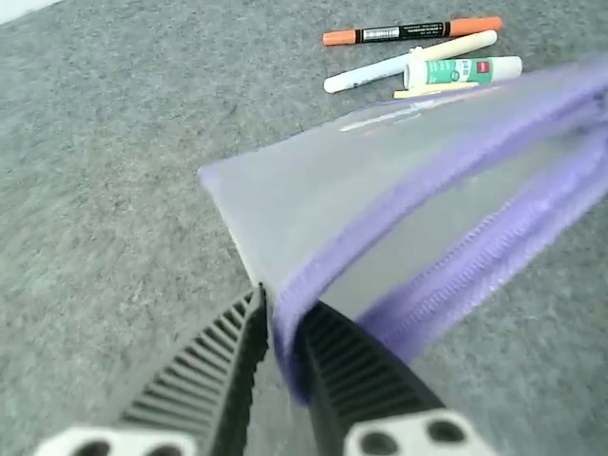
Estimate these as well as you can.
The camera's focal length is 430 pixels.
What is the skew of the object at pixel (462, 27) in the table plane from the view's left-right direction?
3°
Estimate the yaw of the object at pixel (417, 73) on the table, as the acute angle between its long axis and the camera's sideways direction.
1°
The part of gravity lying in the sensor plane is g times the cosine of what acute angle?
67°
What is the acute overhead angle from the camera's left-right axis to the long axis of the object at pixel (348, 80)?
19°
